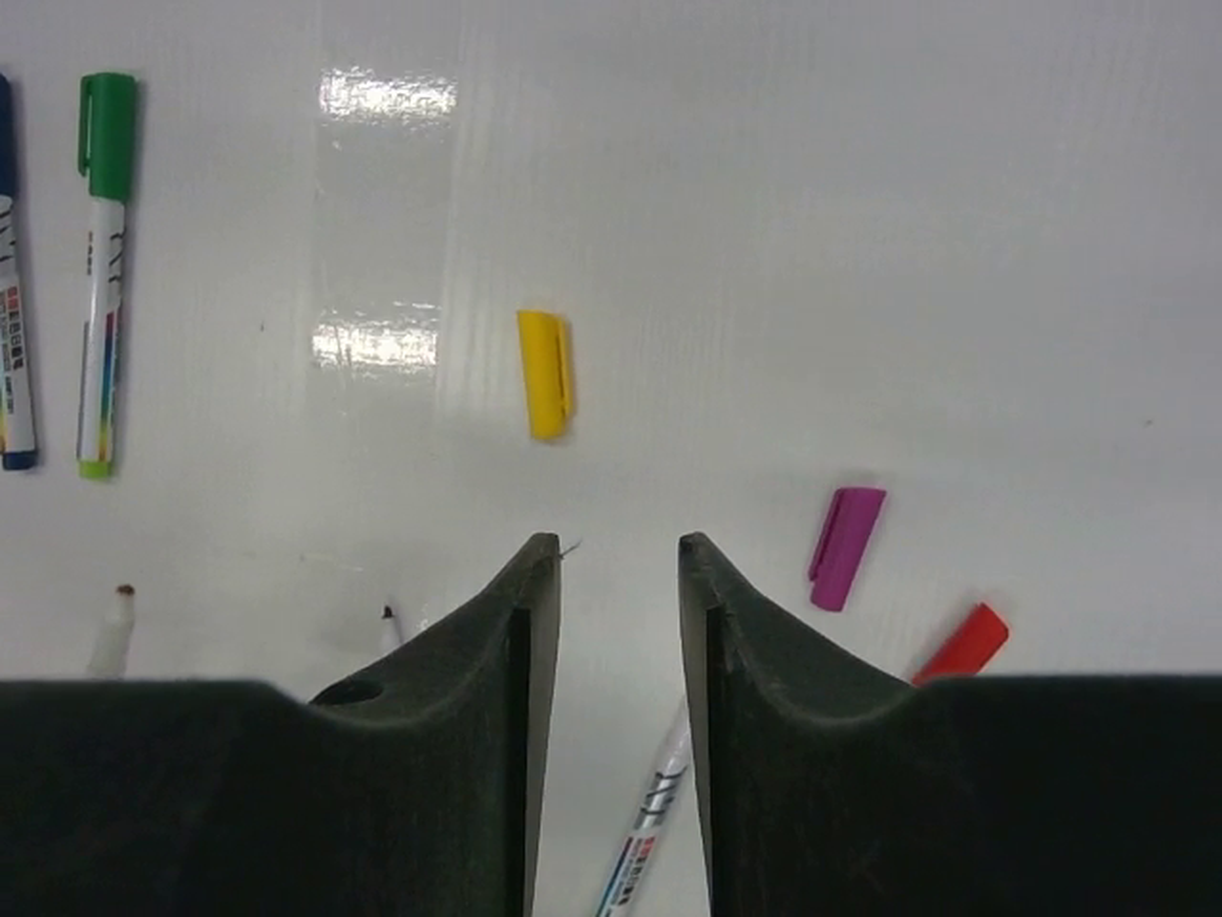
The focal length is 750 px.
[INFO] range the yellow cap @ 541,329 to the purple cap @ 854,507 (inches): 4
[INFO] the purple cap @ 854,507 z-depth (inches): 9
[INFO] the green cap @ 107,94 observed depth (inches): 10
